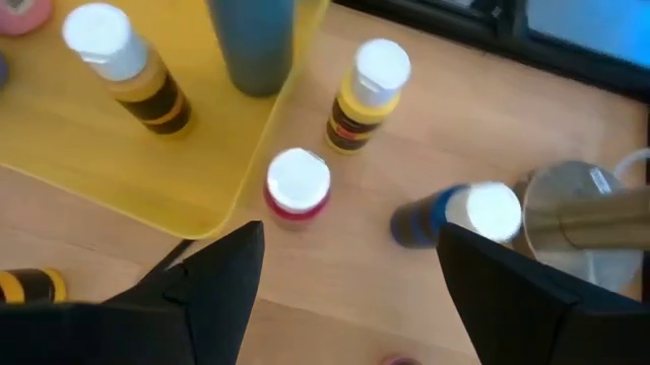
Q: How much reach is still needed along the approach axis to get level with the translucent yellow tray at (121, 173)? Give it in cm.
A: 11.9 cm
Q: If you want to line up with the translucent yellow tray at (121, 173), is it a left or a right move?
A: left
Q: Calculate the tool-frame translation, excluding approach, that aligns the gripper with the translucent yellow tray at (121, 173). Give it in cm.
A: left: 15.1 cm; down: 2.0 cm
